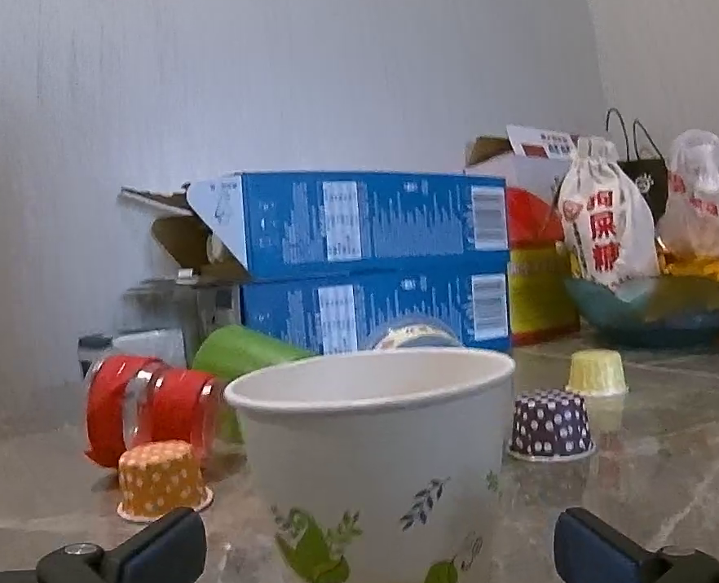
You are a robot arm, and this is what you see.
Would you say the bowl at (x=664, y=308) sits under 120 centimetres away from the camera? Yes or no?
yes
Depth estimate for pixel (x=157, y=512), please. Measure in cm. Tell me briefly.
Around 25.1 centimetres.
